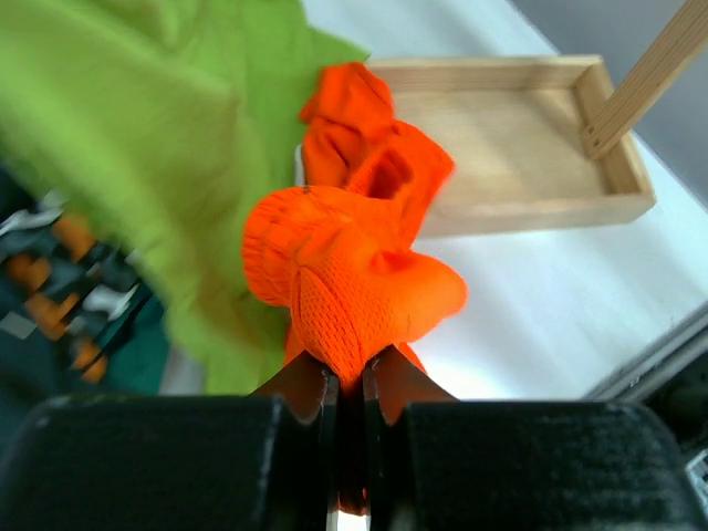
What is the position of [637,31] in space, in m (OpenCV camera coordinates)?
(0.410, -0.334, 0.606)

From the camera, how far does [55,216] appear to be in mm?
319

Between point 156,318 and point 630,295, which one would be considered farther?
point 630,295

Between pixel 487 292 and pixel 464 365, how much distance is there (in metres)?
0.092

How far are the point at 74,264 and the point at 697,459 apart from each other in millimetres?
602

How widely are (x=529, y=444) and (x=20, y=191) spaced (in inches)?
16.39

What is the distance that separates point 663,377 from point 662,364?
0.063 feet

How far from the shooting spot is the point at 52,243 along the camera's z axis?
0.312 meters

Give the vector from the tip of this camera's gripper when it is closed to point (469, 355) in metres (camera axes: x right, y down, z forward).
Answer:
(0.131, 0.082, 0.324)

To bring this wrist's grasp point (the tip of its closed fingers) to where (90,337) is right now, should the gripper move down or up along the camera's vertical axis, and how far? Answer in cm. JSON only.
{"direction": "down", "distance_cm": 4.0}

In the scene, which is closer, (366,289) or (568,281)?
(366,289)

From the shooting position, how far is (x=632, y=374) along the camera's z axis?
483 mm

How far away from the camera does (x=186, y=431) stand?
0.104ft

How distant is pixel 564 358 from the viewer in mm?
481

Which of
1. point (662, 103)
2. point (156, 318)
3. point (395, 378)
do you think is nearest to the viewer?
point (395, 378)

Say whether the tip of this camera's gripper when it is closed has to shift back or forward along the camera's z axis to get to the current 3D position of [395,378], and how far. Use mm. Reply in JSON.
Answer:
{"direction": "back", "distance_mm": 63}

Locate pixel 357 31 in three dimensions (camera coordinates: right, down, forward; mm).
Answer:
(8, -348, 637)

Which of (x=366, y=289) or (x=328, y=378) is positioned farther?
(x=366, y=289)

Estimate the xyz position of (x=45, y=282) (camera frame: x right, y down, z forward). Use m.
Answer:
(-0.223, 0.013, 0.310)

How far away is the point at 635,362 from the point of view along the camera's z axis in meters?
0.488

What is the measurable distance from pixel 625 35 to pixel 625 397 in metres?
0.515

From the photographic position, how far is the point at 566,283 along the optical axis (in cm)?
51.5

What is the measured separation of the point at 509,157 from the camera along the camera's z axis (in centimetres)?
56.6

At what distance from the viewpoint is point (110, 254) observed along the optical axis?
1.072 ft

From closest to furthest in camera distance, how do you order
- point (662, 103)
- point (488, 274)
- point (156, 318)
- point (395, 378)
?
point (395, 378) → point (156, 318) → point (488, 274) → point (662, 103)

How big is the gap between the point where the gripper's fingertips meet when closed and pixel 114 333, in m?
0.288

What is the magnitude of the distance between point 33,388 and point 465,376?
386mm
